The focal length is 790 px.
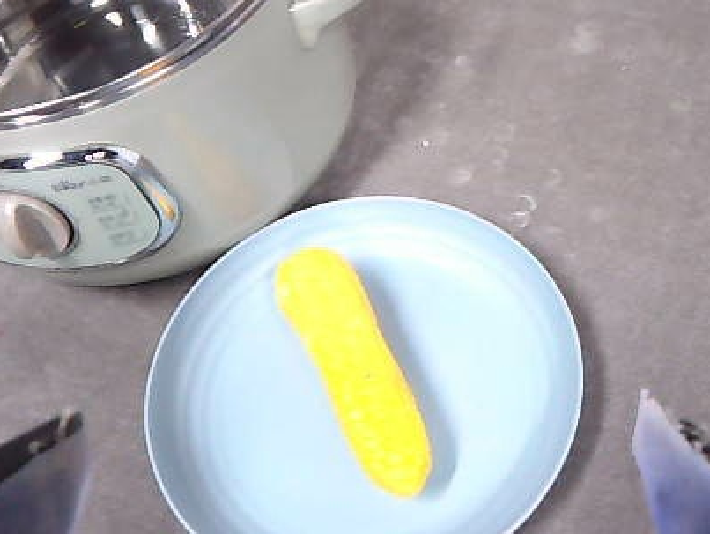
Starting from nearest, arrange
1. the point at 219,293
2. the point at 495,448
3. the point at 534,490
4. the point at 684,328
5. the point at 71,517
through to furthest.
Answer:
the point at 71,517 → the point at 534,490 → the point at 495,448 → the point at 684,328 → the point at 219,293

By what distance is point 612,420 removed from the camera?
349 millimetres

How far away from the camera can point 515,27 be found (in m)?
0.511

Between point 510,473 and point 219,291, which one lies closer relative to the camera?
point 510,473

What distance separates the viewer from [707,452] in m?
0.115

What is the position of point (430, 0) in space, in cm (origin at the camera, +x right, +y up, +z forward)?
(5.1, 18.1, 54.2)

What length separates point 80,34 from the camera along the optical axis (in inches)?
19.70

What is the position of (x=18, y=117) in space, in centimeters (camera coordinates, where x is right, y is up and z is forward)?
(-13.8, 6.1, 33.1)

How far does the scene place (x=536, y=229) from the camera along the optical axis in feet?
1.370

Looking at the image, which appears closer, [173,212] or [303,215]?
[173,212]

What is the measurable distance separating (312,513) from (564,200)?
0.210m

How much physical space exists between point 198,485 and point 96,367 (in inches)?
3.97

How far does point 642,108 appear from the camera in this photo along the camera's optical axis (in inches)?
17.75

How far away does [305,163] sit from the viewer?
41.4cm

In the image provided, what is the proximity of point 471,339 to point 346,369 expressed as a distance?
70 mm

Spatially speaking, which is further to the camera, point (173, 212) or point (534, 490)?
point (173, 212)

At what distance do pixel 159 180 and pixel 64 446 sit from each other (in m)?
0.263

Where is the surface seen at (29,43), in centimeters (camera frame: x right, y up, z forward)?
(-19.6, 13.4, 48.5)

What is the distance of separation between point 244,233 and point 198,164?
0.179ft

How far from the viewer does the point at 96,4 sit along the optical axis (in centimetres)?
50.2

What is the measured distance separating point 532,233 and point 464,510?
15.4 centimetres

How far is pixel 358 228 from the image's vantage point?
418mm

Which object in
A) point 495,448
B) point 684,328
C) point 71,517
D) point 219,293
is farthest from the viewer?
point 219,293
